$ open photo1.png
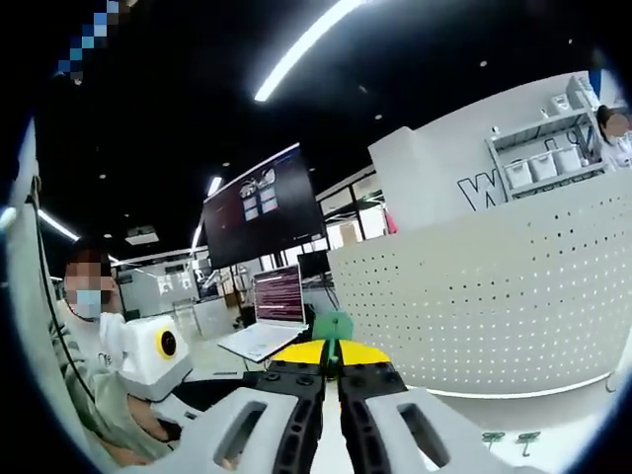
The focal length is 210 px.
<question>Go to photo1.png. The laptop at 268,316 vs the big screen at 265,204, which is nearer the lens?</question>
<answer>big screen</answer>
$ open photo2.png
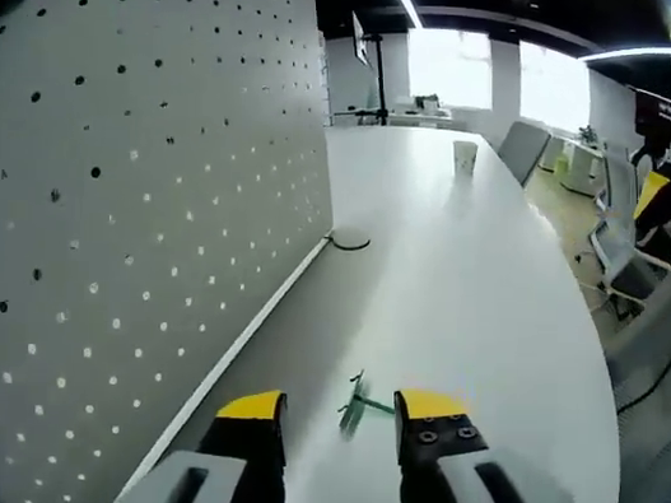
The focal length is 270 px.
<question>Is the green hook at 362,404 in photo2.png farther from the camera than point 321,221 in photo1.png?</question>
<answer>no</answer>
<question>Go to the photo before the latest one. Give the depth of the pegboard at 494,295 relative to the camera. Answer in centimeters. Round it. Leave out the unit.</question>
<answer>25</answer>
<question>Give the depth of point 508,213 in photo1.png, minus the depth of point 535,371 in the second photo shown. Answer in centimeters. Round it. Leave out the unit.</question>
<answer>6</answer>
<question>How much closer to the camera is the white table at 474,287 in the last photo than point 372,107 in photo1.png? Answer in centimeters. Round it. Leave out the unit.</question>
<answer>189</answer>
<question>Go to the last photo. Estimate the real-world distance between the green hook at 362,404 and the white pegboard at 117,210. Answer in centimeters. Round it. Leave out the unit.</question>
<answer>19</answer>
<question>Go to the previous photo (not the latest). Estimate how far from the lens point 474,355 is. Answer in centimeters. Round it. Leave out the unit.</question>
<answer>27</answer>
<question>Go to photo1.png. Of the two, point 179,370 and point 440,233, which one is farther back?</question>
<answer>point 440,233</answer>
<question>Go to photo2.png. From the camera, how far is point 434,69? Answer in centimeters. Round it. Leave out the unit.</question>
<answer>427</answer>
